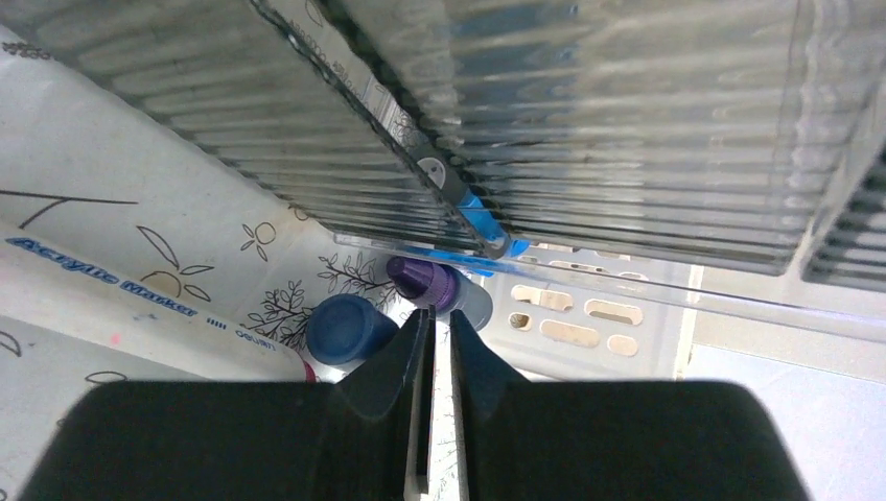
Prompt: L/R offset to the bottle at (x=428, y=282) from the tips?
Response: 3mm to the left

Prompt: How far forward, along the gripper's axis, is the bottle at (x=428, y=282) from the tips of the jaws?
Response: 7mm

